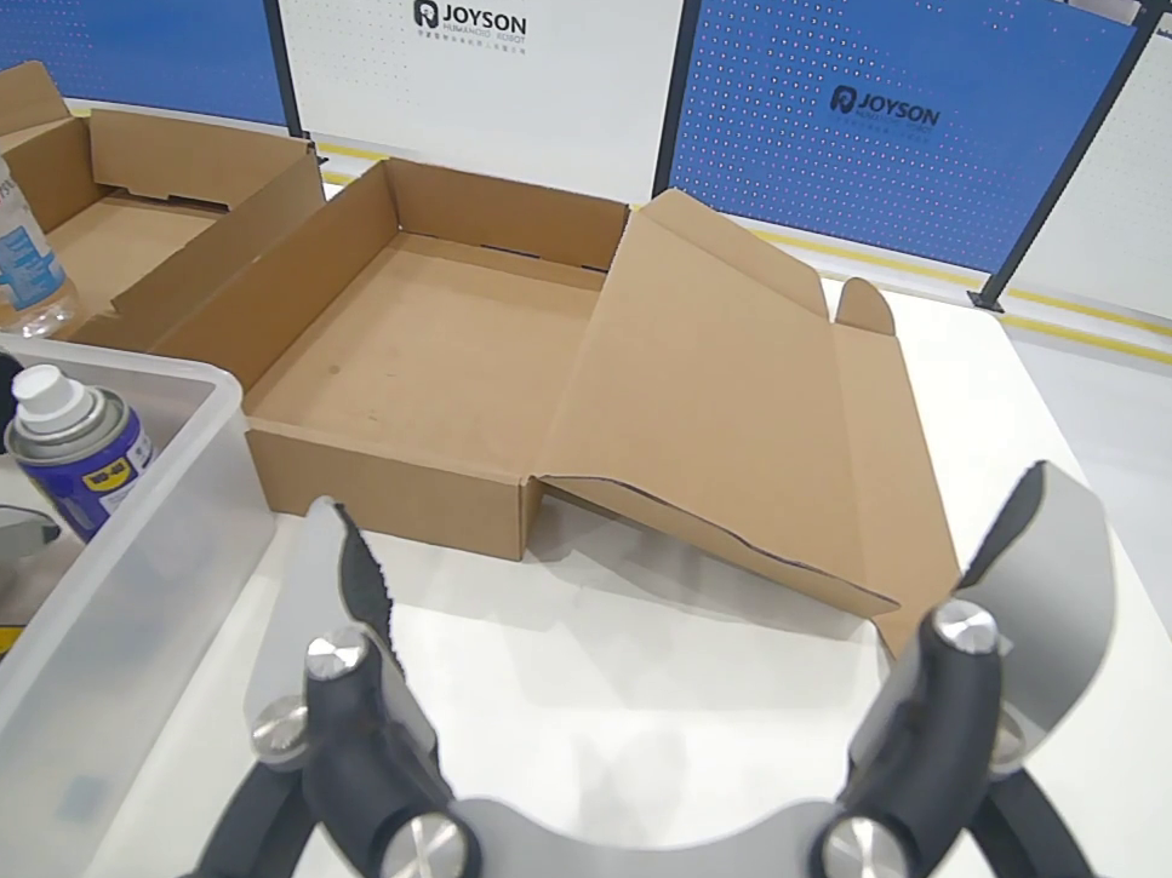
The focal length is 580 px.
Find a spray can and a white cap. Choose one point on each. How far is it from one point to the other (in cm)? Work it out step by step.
Spray can: pixel (79, 441), depth ~ 20.8 cm
White cap: pixel (52, 401), depth ~ 19.9 cm
Gap across the image ~ 1.5 cm
Depth gap = 20.8 - 19.9 = 0.9 cm
Distance = sqrt(gap across the image**2 + depth gap**2) = sqrt(1.5**2 + 0.9**2) = 1.7 cm
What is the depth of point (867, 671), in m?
0.306
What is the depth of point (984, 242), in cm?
220.8
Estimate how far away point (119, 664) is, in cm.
20.1
